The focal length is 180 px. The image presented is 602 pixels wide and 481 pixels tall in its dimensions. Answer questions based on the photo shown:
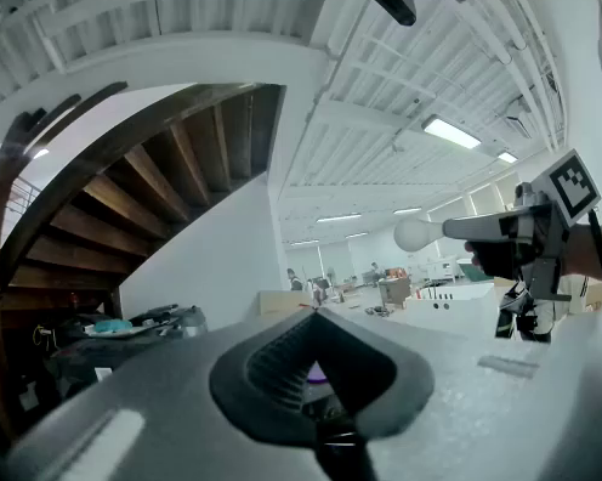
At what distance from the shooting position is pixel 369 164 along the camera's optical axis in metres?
2.507

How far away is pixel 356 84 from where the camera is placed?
114.3 cm

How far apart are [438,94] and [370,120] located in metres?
0.802

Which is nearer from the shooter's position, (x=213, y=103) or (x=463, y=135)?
(x=213, y=103)

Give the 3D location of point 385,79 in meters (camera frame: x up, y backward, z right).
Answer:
(1.320, -1.086, 0.693)

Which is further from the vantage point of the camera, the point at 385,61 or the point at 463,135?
the point at 463,135

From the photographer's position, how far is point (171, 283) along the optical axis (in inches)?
65.13

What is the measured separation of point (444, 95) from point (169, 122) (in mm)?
2306

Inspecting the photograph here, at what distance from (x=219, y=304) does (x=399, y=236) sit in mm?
1946

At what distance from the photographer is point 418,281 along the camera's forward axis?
5.435m

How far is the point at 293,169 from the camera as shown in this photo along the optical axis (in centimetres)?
198.0

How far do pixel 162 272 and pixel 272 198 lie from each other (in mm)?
1521

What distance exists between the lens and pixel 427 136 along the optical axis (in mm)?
1576

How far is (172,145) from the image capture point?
0.868 m

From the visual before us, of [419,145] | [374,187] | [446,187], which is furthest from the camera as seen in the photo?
[446,187]

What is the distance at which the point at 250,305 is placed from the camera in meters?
1.883

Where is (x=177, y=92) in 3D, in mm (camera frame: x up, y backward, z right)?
(772, -705, -687)

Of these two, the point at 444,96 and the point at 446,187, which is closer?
the point at 444,96

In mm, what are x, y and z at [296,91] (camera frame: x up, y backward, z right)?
(945, -949, -39)

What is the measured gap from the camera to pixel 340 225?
522.0cm

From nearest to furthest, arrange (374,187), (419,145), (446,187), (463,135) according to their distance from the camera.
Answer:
(463,135) → (419,145) → (374,187) → (446,187)

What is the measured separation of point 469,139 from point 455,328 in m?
2.651

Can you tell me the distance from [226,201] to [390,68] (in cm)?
204.0
